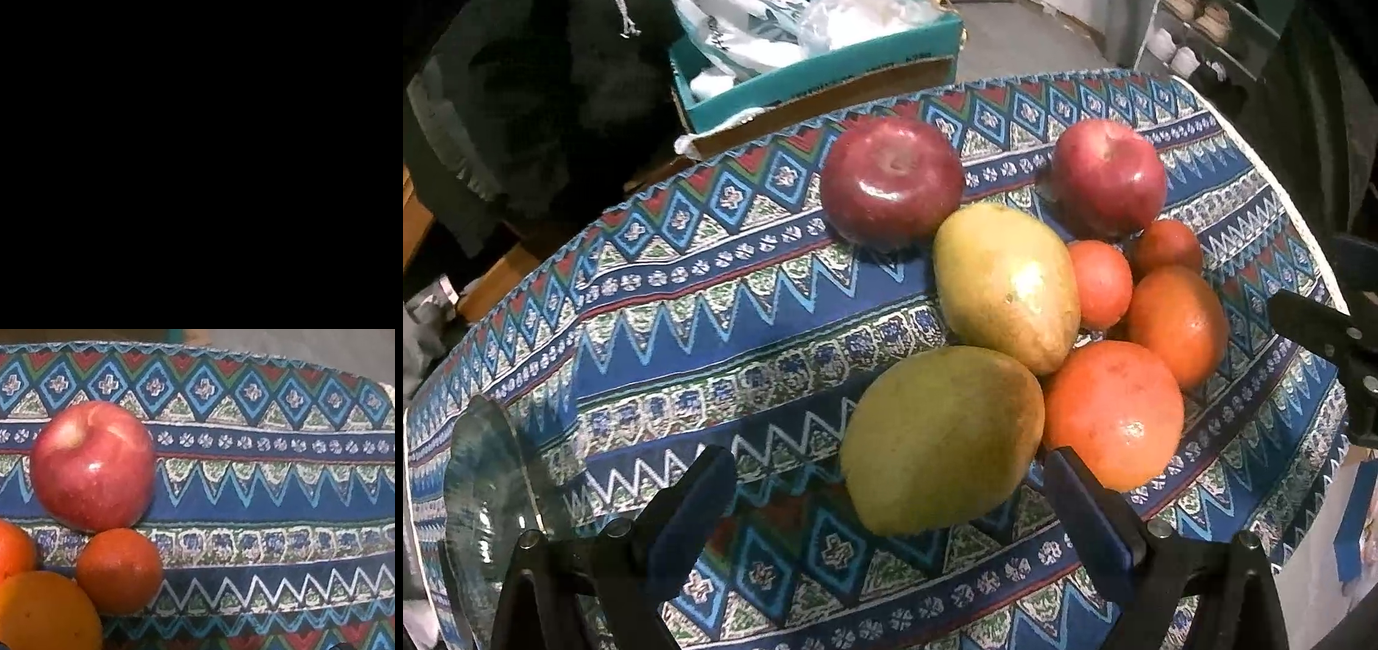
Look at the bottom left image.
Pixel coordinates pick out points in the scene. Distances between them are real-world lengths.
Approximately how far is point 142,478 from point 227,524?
0.253 ft

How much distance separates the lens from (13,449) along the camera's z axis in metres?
0.240

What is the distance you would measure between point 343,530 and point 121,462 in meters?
0.158

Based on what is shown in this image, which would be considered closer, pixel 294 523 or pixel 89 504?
pixel 89 504

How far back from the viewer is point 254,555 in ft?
0.767

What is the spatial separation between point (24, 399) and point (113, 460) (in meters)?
0.126

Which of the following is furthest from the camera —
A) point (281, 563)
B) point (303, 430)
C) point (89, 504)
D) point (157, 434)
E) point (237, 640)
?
point (303, 430)

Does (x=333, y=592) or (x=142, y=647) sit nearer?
(x=142, y=647)

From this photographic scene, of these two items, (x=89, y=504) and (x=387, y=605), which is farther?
(x=387, y=605)

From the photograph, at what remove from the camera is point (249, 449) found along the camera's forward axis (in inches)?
10.75

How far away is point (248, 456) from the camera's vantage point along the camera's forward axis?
270 millimetres

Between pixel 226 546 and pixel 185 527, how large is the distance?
0.028 m

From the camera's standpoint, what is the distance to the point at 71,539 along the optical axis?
219 millimetres

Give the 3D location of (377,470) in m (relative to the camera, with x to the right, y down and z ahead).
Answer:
(0.141, -0.019, 0.274)

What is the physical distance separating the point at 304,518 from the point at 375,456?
0.089m

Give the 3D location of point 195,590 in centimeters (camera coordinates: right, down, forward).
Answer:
(-0.1, 5.9, 21.6)

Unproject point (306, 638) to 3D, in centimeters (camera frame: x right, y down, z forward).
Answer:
(6.6, 8.7, 20.8)

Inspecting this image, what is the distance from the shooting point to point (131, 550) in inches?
7.17

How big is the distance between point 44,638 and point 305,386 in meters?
0.264

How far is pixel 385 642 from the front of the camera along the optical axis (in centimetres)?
20.7

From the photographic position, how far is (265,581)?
22.4 cm

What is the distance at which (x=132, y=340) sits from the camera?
19.26 inches

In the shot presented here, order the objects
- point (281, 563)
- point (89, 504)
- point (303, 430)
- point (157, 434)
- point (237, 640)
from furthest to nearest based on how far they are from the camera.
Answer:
point (303, 430) > point (157, 434) > point (281, 563) > point (237, 640) > point (89, 504)
